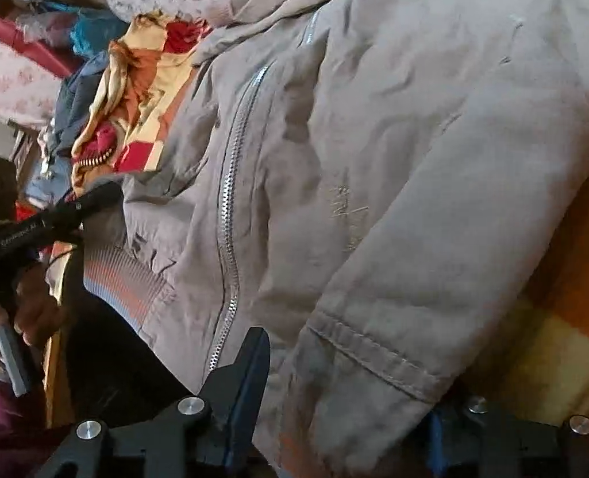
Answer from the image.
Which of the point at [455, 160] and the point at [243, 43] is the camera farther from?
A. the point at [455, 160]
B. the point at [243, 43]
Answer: B
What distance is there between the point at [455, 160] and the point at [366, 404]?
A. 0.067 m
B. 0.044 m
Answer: A
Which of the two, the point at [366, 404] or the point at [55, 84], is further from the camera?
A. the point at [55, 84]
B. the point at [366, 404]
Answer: A
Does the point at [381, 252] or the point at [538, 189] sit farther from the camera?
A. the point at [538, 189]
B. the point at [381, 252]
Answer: B
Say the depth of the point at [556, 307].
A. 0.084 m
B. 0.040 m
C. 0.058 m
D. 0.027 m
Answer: A
